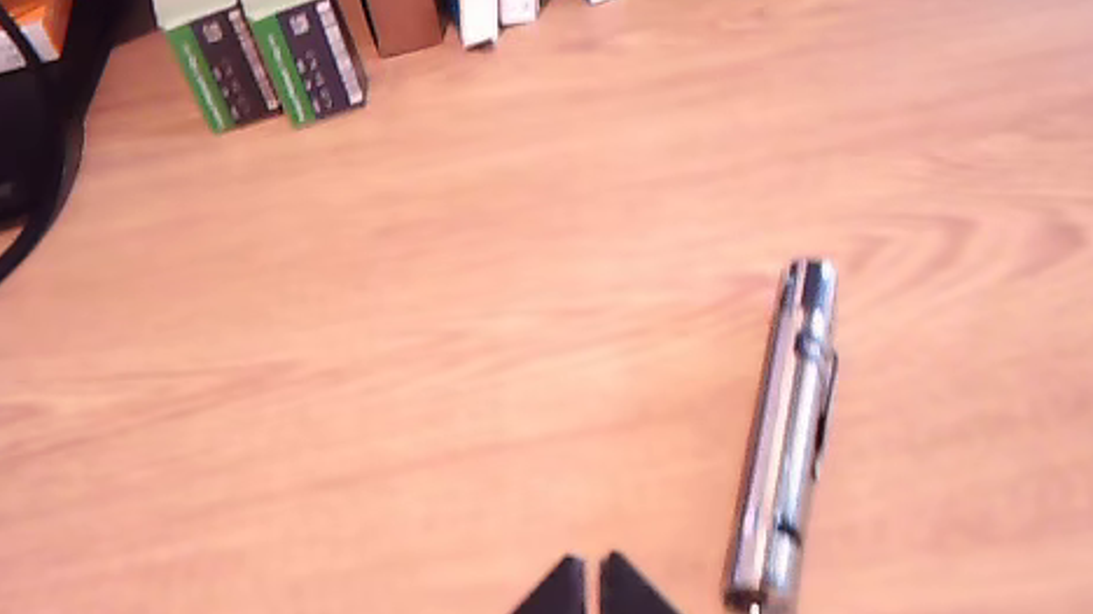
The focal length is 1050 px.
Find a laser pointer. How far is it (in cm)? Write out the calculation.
Location: (785, 440)
Edges: (754, 434), (823, 447)
Apparent span = sqrt((823 - 754)**2 + (447 - 434)**2) = 70 px
True span ~ 1.8 cm
Depth = focal length * true span / apparent span = 1050 * 1.8 / 70 = 27.0 cm
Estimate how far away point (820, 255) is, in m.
0.322
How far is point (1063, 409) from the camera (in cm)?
26.6
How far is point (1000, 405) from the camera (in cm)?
27.1
